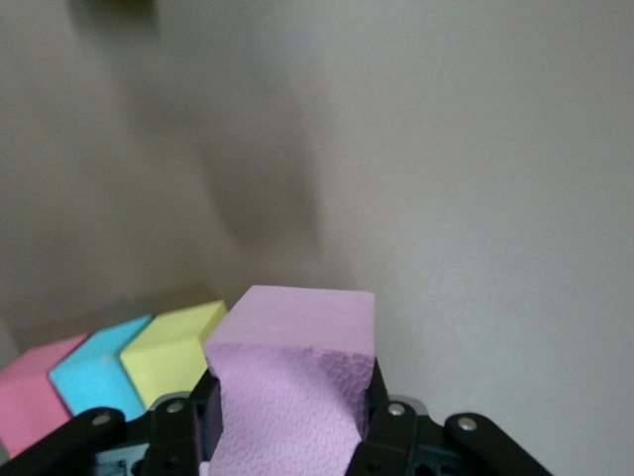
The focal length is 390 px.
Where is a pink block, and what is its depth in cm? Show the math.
Position in the image: (291, 351)
Edge pixels: (221, 381), (369, 381)
Span in the image = 369 - 221 = 148 px
Real span ~ 5.0 cm
Distance = focal length * real span / span in the image = 390 * 5.0 / 148 = 13.2 cm
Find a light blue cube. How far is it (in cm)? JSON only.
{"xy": [91, 379], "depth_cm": 28.6}
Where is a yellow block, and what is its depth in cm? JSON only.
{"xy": [163, 361], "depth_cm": 27.5}
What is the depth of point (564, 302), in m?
0.297
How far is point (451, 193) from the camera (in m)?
0.280
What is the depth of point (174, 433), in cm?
10.0
